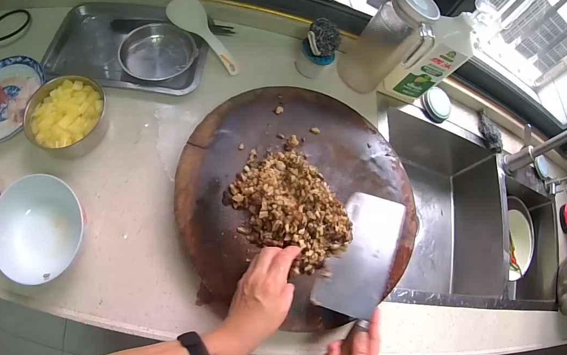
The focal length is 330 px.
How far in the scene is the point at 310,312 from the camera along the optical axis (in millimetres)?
457

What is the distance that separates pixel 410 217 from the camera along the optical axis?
0.531 metres

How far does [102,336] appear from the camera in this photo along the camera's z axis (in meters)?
1.070

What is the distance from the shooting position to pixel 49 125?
409 mm

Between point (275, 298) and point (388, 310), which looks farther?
point (388, 310)

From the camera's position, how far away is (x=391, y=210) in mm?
490

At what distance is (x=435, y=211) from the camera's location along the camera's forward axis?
0.856 metres

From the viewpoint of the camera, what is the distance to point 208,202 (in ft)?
1.450

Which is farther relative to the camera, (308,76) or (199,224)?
(308,76)

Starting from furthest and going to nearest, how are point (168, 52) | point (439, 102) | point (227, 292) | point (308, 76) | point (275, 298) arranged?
point (439, 102) → point (308, 76) → point (168, 52) → point (227, 292) → point (275, 298)

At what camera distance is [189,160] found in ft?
1.496

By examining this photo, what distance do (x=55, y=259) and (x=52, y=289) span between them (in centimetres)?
4.9

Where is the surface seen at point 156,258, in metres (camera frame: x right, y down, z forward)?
(-0.180, 0.115, 0.439)

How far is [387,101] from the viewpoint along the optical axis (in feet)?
2.259

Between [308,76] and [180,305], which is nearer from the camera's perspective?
[180,305]

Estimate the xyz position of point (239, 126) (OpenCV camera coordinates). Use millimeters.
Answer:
(-65, -77, 495)

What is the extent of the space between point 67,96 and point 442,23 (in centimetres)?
62.7

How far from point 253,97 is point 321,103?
11.8 centimetres

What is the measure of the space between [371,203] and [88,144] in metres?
0.452

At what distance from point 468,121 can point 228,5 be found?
2.026 feet

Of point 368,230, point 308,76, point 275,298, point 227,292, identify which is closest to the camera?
point 275,298

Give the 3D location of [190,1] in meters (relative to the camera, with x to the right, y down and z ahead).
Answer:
(-0.159, -0.340, 0.551)

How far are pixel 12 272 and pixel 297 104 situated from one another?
500 millimetres
